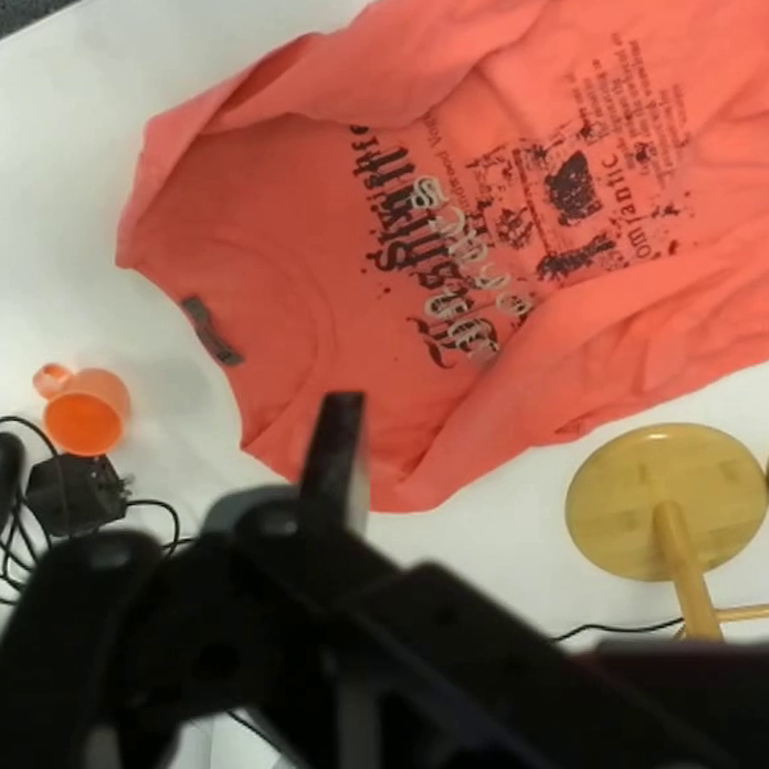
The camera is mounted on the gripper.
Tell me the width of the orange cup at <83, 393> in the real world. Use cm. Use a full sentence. The real width of the orange cup at <83, 393> is roughly 6.0 cm.
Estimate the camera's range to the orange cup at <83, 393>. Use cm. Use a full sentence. The z-distance from the camera to the orange cup at <83, 393> is 71.2 cm.
